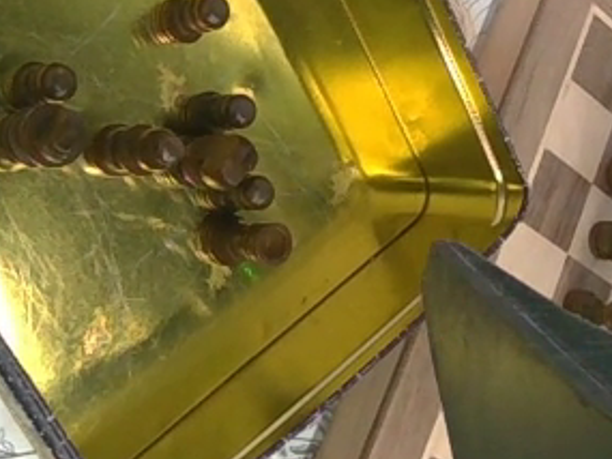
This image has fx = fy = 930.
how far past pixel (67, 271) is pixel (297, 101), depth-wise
4 cm
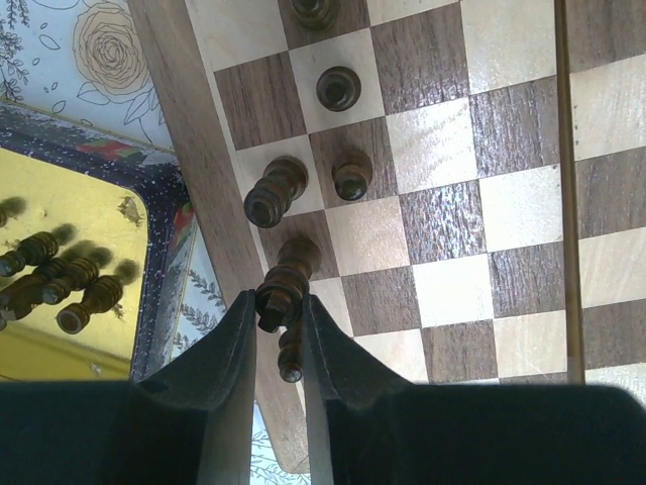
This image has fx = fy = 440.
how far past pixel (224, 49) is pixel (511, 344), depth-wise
3 cm
